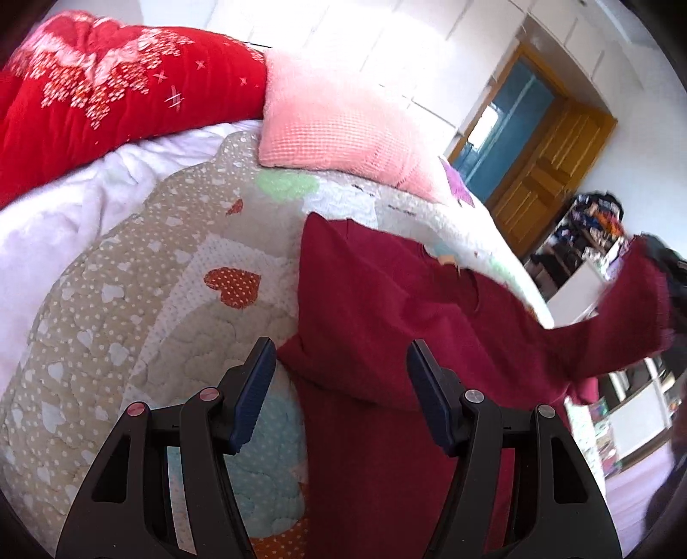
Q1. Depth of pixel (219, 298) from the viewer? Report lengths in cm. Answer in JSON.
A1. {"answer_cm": 17.8}

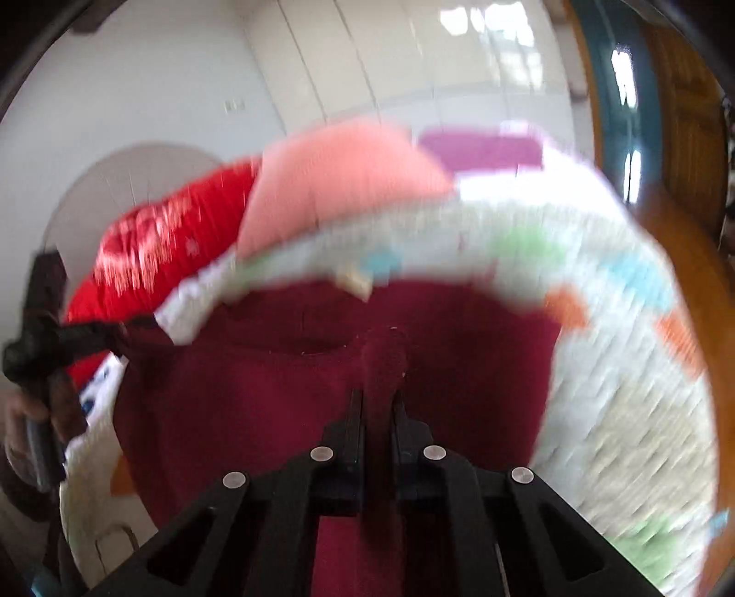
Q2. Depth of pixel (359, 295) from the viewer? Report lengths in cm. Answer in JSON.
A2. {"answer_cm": 29.8}

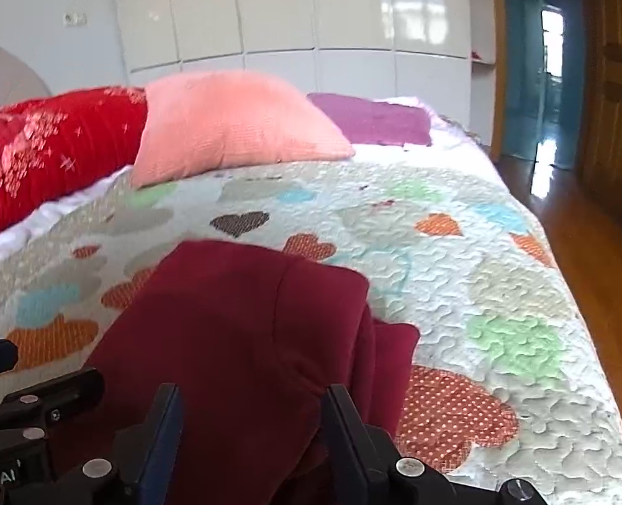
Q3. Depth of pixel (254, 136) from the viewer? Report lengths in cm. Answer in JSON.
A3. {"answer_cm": 67.1}

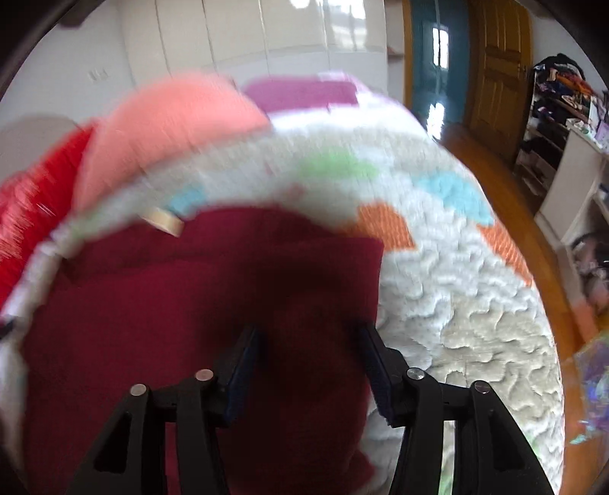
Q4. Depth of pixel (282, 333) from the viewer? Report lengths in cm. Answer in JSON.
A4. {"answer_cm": 11.6}

